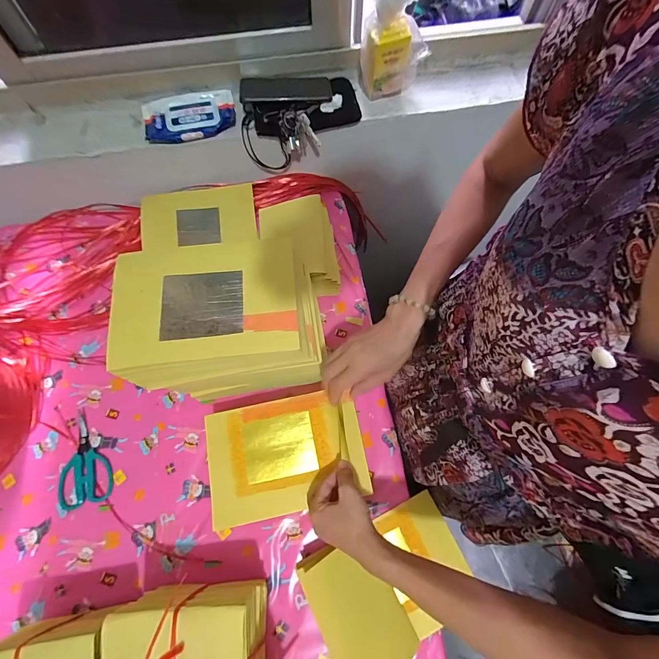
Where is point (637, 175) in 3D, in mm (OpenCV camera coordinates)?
(157, -78, 176)

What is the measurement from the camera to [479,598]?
31.2 centimetres

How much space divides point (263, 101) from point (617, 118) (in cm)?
61.5

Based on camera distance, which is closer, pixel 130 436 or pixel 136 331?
pixel 136 331

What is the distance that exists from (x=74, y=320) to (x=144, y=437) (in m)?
0.28

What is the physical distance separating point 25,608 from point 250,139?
84.7cm

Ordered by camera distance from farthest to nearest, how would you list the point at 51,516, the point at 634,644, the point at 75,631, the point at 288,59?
the point at 288,59
the point at 51,516
the point at 75,631
the point at 634,644

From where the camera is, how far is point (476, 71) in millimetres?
690

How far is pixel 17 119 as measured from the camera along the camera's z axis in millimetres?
676

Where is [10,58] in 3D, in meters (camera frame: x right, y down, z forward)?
(-0.546, -0.464, 0.593)

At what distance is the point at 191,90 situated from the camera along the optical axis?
668 mm

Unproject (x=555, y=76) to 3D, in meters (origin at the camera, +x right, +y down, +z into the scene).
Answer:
(0.162, -0.181, 0.248)

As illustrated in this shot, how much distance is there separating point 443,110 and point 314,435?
648mm

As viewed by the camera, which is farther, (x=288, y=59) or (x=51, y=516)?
(x=288, y=59)

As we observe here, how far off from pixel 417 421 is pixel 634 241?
1.055 ft

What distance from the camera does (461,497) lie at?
465mm

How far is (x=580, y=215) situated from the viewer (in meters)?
0.20

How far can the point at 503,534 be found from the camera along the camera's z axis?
17.83 inches

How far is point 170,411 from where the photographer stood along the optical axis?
610 mm

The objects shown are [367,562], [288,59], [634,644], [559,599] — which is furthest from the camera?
[559,599]

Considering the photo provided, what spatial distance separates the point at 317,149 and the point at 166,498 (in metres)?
0.69

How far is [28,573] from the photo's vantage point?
0.53 m

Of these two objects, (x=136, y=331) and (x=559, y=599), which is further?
(x=559, y=599)
